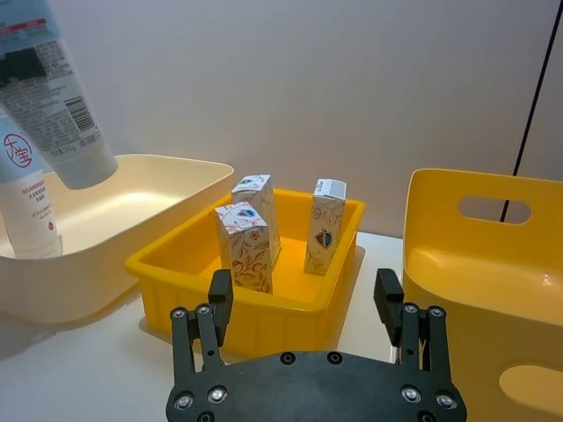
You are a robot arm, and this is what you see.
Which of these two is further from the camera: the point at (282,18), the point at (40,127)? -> The farther one is the point at (282,18).
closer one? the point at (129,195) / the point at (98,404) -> The point at (98,404), by the look of it.
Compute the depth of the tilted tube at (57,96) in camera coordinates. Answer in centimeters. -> Maybe 25.3 centimeters.
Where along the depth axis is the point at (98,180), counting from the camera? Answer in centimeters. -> The point at (98,180) sits about 29.3 centimeters away.
